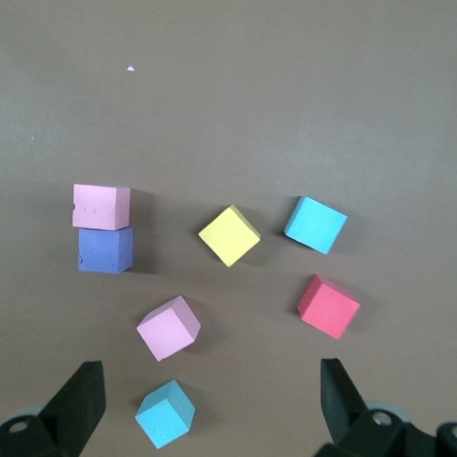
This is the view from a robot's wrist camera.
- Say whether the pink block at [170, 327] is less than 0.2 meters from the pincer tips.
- no
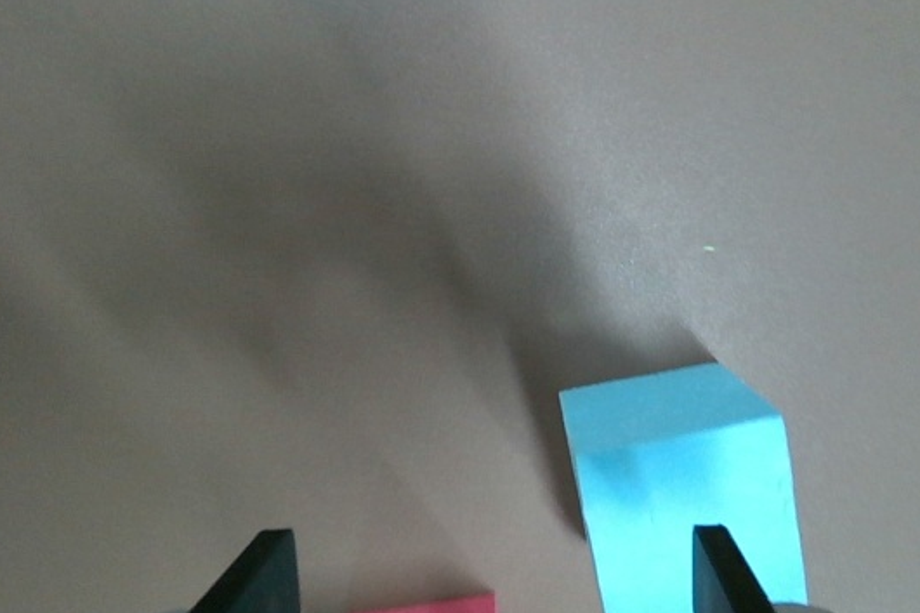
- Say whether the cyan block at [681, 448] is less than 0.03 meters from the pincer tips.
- no
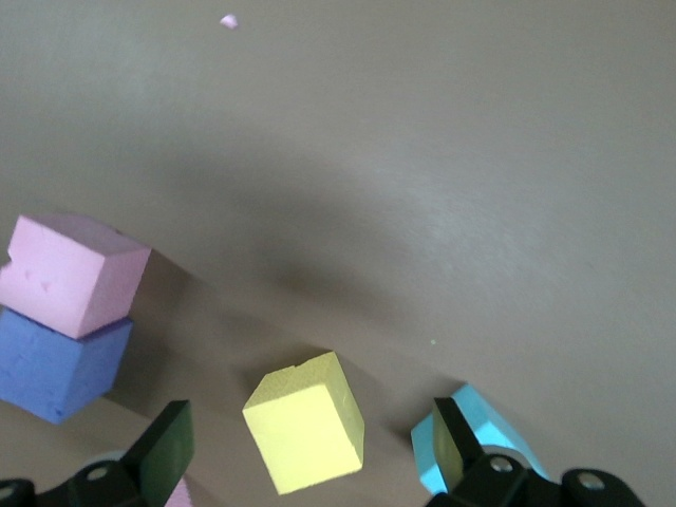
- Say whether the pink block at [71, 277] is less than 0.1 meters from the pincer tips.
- no
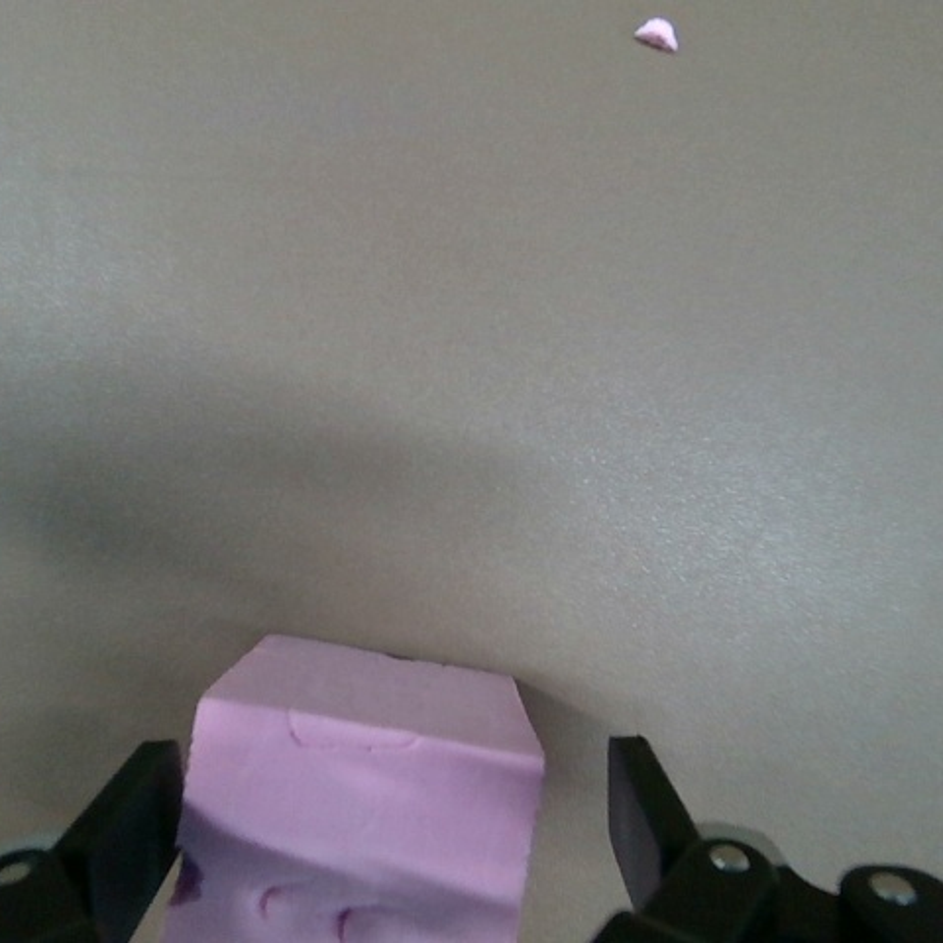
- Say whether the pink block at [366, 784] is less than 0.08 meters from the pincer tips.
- yes
